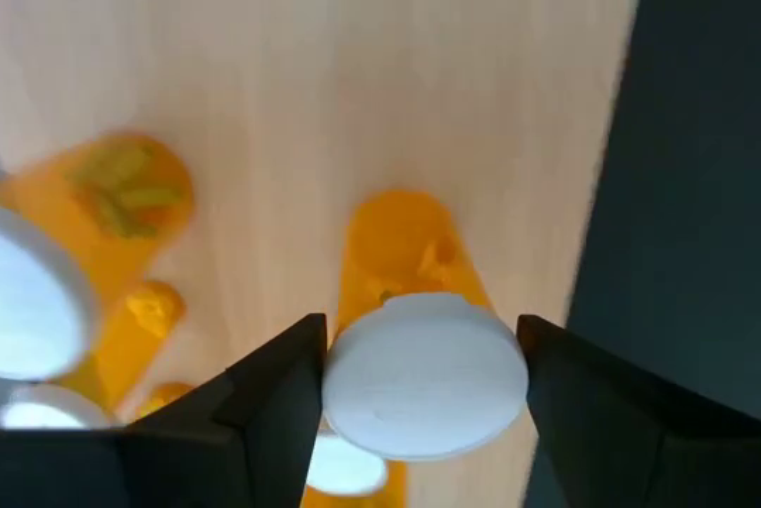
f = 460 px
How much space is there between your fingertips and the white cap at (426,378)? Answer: 0.021 meters
